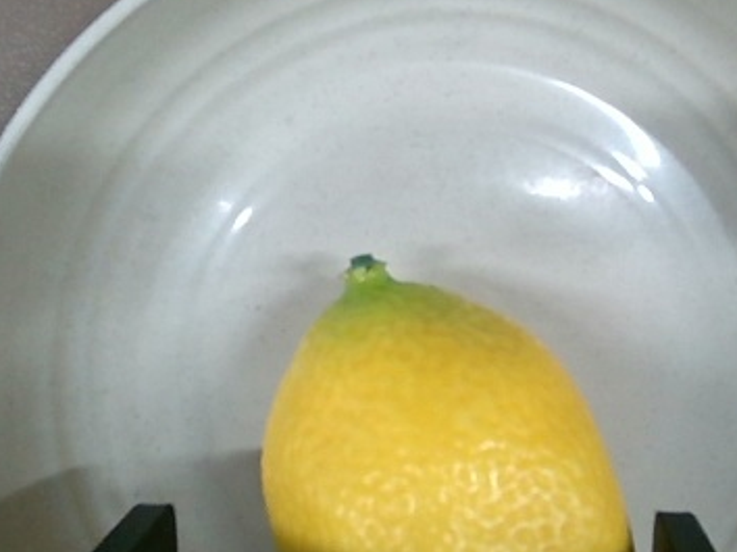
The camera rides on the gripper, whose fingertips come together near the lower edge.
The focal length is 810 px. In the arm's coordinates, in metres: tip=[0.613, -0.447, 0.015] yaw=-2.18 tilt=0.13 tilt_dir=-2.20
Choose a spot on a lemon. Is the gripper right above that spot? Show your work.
Lemon: pixel (448, 511)
Where the gripper would land: (416, 549)
Error right in the picture: about 0.003 m
Error up in the picture: about 0.027 m
Picture right, in the arm's axes = (cos(yaw), sin(yaw)) = (cos(-2.18), sin(-2.18)) = (-0.572, -0.820)
Picture up, in the arm's axes = (-sin(yaw), cos(yaw)) = (0.820, -0.572)
Move = error right * picture right + error up * picture up = 0.003 * (-0.572, -0.820) + 0.027 * (0.820, -0.572) = (0.020, -0.018) m
New position = tip + move = (0.613, -0.447) + (0.020, -0.018) = (0.633, -0.465) m
Length of the move = sqrt(0.020^2 + (-0.018)^2) = 0.027 m
Lined up (within 0.02 m)? 0.027 >= 0.02, so no
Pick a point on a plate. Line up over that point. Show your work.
Plate: pixel (509, 90)
Where the gripper would land: (416, 549)
Error right in the picture: about 0.021 m
Error up in the picture: about 0.092 m
Picture right, in the arm's axes = (cos(yaw), sin(yaw)) = (cos(-2.18), sin(-2.18)) = (-0.572, -0.820)
Picture up, in the arm's axes = (-sin(yaw), cos(yaw)) = (0.820, -0.572)
Move = error right * picture right + error up * picture up = 0.021 * (-0.572, -0.820) + 0.092 * (0.820, -0.572) = (0.063, -0.070) m
New position = tip + move = (0.613, -0.447) + (0.063, -0.070) = (0.676, -0.517) m
Length of the move = sqrt(0.063^2 + (-0.070)^2) = 0.094 m
Lined up before the move (within 0.02 m)? 0.094 >= 0.02, so no
